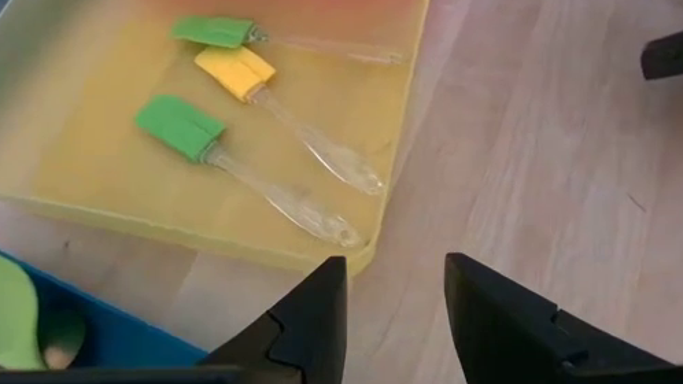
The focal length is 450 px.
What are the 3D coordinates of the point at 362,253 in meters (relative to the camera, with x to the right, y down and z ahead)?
(0.012, 0.033, 0.244)

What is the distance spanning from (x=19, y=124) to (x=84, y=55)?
71mm

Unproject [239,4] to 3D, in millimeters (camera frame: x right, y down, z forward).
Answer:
(-74, -137, 324)

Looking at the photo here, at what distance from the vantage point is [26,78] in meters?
0.301

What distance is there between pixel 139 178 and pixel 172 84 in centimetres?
7.6

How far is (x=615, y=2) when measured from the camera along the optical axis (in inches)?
12.04

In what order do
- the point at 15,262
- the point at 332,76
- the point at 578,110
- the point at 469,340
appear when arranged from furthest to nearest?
the point at 332,76 → the point at 578,110 → the point at 15,262 → the point at 469,340

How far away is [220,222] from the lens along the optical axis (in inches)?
10.81

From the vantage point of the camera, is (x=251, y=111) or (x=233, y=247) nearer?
(x=233, y=247)

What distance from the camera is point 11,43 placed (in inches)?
11.28

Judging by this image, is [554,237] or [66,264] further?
[66,264]

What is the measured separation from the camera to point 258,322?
7.1 cm

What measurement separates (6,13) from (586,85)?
37.1 centimetres

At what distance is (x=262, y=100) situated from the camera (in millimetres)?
308

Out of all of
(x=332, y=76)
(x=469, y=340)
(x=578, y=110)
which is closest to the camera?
(x=469, y=340)

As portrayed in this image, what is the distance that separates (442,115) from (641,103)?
0.124 meters

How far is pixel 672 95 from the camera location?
27.2 centimetres

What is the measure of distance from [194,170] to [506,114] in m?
0.205

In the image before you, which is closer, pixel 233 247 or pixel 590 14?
pixel 233 247

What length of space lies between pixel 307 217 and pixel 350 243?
3.1 cm

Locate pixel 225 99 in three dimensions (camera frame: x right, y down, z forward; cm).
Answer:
(-8.1, -6.5, 31.2)

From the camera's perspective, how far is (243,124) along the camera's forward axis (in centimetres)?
30.2

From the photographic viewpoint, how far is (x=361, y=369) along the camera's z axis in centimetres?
23.2
